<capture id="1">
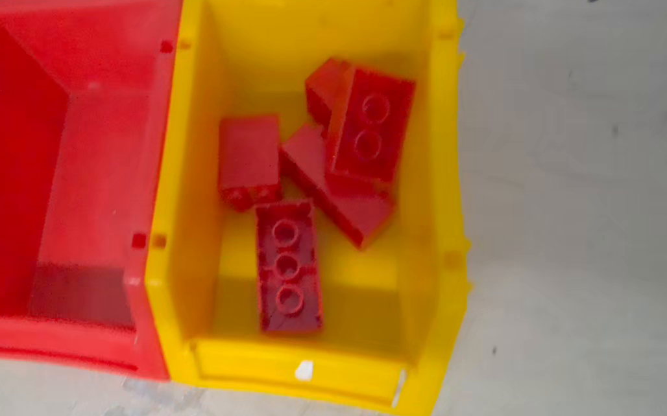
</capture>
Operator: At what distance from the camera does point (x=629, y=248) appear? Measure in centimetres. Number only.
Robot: 25.5
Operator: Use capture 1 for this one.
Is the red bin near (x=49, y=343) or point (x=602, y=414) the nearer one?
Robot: red bin near (x=49, y=343)
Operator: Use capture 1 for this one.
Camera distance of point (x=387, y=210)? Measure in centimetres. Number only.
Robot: 22.6
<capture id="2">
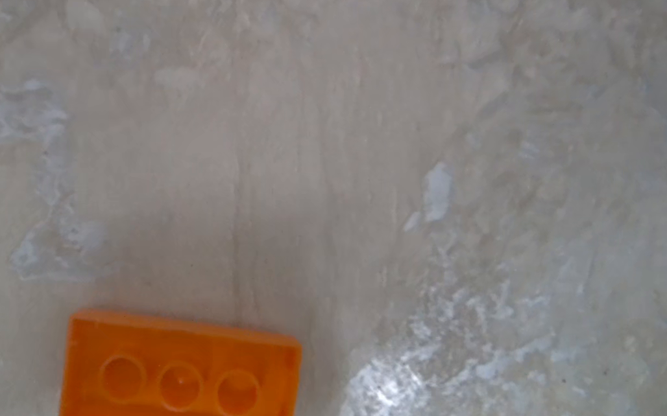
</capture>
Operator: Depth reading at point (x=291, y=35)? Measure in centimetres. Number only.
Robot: 13.3
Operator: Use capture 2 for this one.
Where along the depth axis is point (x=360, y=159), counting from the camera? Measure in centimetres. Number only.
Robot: 13.7
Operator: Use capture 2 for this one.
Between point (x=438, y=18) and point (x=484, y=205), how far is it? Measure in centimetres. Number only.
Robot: 5.3
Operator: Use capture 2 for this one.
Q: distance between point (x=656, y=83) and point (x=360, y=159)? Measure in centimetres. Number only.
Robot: 9.0
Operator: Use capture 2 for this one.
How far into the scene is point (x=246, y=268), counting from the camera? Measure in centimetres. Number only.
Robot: 12.8
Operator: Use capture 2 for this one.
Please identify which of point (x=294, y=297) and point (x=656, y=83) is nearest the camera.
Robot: point (x=294, y=297)
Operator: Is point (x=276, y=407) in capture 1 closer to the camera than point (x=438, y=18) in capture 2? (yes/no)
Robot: no
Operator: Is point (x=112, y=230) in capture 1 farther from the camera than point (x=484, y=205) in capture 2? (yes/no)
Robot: yes
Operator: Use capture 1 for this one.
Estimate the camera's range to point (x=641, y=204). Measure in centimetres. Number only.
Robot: 26.1
